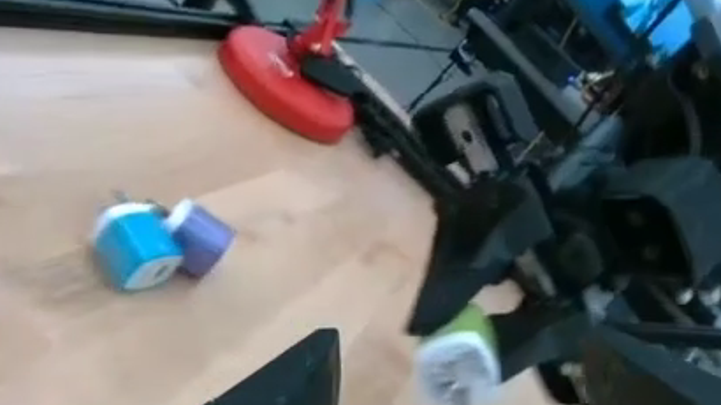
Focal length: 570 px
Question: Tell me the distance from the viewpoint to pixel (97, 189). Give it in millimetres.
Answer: 336

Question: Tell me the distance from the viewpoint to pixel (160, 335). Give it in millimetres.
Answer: 289

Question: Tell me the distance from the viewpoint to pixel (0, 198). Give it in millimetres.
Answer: 291

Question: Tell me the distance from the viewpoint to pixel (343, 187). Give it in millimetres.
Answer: 539

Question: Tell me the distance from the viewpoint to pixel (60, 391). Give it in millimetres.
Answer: 237

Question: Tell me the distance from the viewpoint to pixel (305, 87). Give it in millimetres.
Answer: 577

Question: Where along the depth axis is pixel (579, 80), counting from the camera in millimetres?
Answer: 1165

